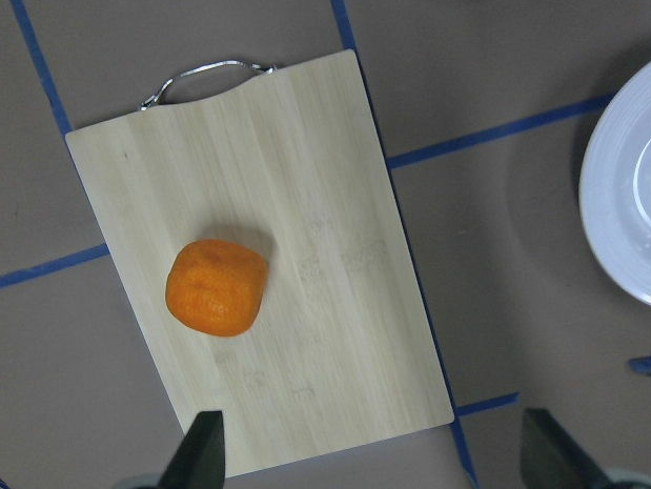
### Camera-to-spot at (x=142, y=279) range? In metres, please. Round it.
0.42 meters

### Tell me the distance from the viewpoint to the spot at (x=162, y=320). In metres, please. Round it.
0.43 meters

### Camera-to-spot at (x=534, y=251) range? In metres, please. Round it.
0.41 meters

### Depth check: is the spot at (x=529, y=482) in front of the spot at (x=451, y=107) from the camera's point of view?
yes

### Say whether the spot at (x=9, y=467) sits closer to the lens than the spot at (x=435, y=102) does.
no

### Distance from the spot at (x=529, y=482) to the spot at (x=162, y=320)? In metres, please. Round it.
0.35 meters

